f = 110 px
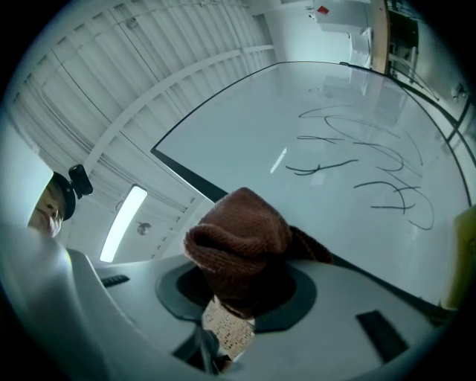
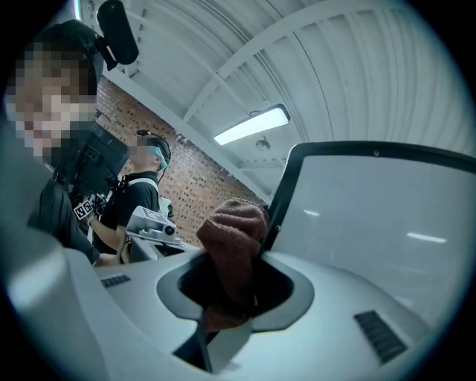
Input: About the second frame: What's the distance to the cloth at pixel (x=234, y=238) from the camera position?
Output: 75 millimetres
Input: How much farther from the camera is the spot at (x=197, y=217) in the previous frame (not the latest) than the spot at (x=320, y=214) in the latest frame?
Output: 2246 millimetres
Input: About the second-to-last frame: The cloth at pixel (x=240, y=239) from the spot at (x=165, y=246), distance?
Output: 2386 millimetres
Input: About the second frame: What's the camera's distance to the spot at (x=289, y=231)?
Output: 93 millimetres
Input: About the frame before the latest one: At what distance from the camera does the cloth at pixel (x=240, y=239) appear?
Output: 70 millimetres
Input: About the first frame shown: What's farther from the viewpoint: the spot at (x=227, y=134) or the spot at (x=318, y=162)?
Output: The spot at (x=227, y=134)
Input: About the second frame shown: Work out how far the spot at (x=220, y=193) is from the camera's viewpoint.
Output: 2498 millimetres
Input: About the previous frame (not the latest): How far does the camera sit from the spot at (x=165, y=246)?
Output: 1768 millimetres
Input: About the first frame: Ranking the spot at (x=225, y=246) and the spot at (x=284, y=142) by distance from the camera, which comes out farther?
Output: The spot at (x=284, y=142)
